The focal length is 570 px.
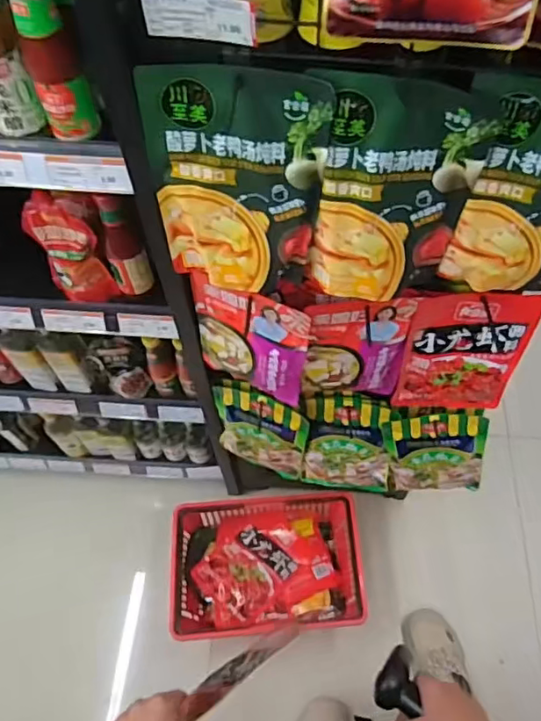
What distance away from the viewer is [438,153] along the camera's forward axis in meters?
0.557

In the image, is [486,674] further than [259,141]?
Yes

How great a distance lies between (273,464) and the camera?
1.134m

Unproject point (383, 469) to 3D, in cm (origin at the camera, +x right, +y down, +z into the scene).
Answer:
(22.5, 21.3, 110.5)

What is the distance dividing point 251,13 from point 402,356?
0.513m

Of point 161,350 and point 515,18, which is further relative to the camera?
point 161,350

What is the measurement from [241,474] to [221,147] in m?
1.044

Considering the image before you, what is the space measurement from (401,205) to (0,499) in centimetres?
171.5

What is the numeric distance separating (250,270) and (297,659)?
1054 mm

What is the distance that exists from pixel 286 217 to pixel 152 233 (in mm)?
163

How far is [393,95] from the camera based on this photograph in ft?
1.647

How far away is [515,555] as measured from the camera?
1387 mm

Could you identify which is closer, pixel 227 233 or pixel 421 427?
pixel 227 233

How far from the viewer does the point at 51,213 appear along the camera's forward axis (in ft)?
2.536

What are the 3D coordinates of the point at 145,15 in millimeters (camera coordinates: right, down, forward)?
(-101, -286, 481)

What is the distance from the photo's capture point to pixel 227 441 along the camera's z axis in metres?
1.160

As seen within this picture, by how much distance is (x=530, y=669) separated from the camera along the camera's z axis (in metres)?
1.302

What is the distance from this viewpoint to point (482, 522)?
141.9cm

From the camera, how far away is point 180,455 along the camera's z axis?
1435 millimetres

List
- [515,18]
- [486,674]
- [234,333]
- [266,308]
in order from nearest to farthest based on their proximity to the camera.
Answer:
[515,18]
[266,308]
[234,333]
[486,674]

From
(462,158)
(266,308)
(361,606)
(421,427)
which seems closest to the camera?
(462,158)

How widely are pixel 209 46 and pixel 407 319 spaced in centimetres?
42.2

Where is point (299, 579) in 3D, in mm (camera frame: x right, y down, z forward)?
(70, 495, 1292)
